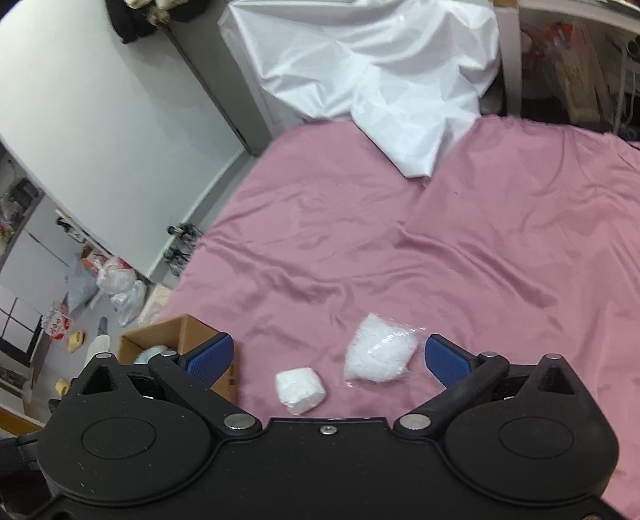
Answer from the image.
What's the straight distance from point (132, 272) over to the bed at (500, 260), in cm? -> 147.2
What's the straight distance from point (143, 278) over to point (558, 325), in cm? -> 157.3
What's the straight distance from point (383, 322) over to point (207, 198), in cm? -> 143.4
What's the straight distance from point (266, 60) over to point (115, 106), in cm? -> 91.5
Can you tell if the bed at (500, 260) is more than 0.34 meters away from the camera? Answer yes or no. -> No
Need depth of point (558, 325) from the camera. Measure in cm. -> 20.7
